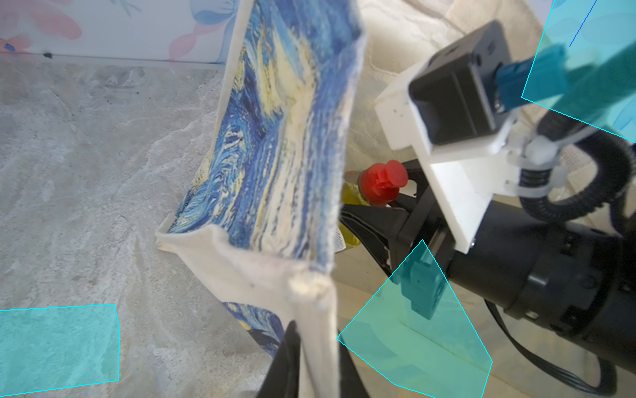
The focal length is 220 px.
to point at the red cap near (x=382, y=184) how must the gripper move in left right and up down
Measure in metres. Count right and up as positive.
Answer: (+0.054, +0.022)
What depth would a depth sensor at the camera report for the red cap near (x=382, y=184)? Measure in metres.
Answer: 0.172
